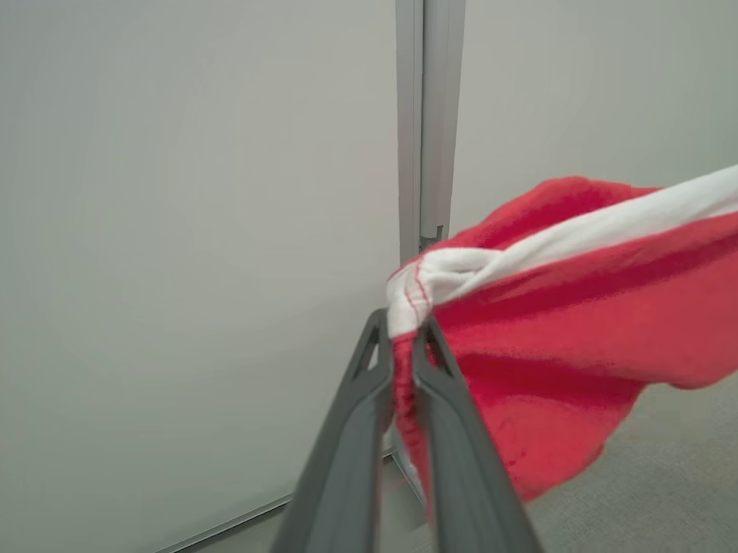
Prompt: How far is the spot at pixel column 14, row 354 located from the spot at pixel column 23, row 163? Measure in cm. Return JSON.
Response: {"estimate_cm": 18.4}

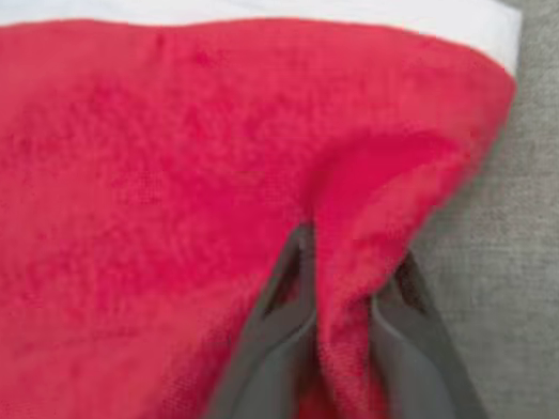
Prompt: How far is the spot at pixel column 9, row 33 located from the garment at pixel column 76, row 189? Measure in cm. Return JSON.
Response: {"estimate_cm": 7.6}

